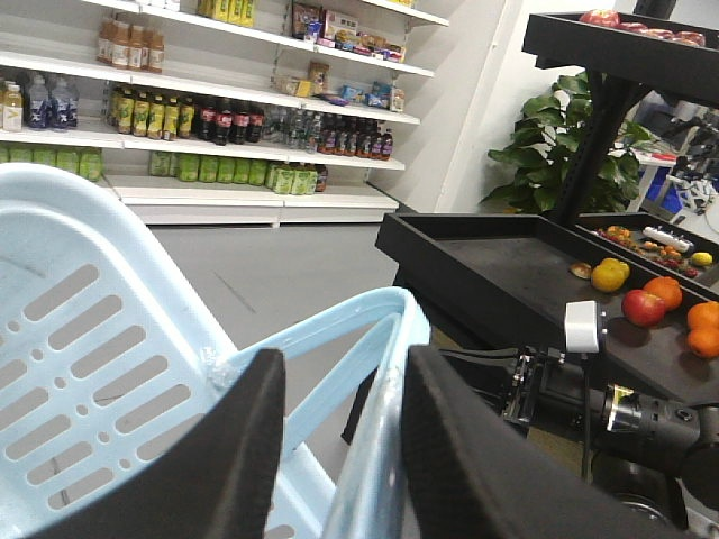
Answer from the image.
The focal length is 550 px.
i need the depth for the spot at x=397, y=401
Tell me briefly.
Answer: Somewhere near 0.13 m.
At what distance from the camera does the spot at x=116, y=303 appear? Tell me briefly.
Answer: Maybe 0.25 m.
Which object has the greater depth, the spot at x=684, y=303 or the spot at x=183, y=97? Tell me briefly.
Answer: The spot at x=183, y=97 sits farther back.
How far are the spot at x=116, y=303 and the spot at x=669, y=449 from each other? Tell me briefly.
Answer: Around 0.44 m.
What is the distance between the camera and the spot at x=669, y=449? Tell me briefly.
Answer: Looks like 0.45 m.
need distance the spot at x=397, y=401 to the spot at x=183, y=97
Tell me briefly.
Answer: Close to 2.94 m.
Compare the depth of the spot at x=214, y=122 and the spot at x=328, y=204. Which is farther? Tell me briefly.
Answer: the spot at x=328, y=204
